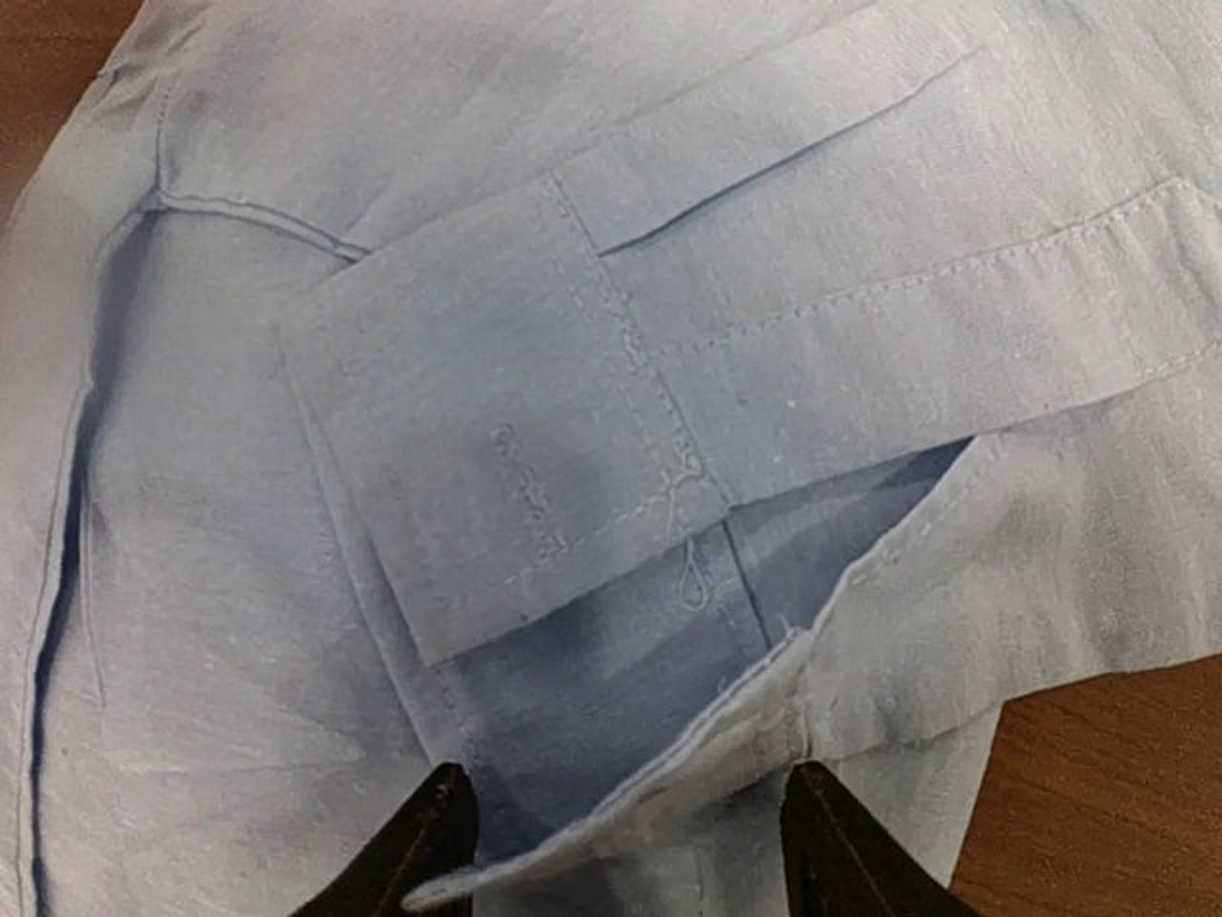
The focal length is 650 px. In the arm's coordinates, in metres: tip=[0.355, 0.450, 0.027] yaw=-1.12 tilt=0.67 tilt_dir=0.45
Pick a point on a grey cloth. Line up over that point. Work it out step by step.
Grey cloth: pixel (711, 377)
Where the gripper would land: (631, 801)
Error right in the picture ≈ 0.015 m
Error up in the picture ≈ 0.067 m
Picture right, in the arm's axes = (cos(yaw), sin(yaw)) = (cos(-1.12), sin(-1.12)) = (0.436, -0.900)
Picture up, in the arm's axes = (-sin(yaw), cos(yaw)) = (0.900, 0.436)
Move = error right * picture right + error up * picture up = 0.015 * (0.436, -0.900) + 0.067 * (0.900, 0.436) = (0.067, 0.016) m
New position = tip + move = (0.355, 0.450) + (0.067, 0.016) = (0.422, 0.466) m
Length of the move = sqrt(0.067^2 + 0.016^2) = 0.069 m
Lined up to begin with (within 0.02 m)? 0.069 >= 0.02, so no
